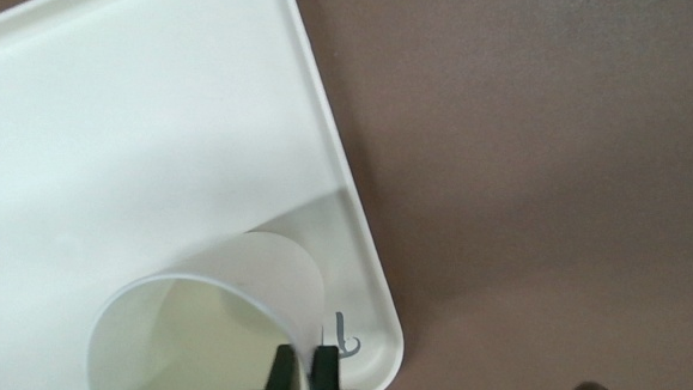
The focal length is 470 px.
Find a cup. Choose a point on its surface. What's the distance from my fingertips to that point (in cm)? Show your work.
Where the fingertips would meet: pixel (306, 370), depth ≈ 16.4 cm
Cup: pixel (186, 337), depth ≈ 19.8 cm
Ahead = object depth - fingertip depth = 19.8 - 16.4 = 3.4 cm
Right of the fingertips ≈ -5.4 cm
Down from the fingertips ≈ -0.1 cm
Total distance = sqrt(ahead^2 + right^2 + down^2) = sqrt(3.4^2 + (-5.4)^2 + (-0.1)^2) = 6.4 cm
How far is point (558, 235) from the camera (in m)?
0.21
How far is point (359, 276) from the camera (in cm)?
21.4
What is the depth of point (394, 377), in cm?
23.0
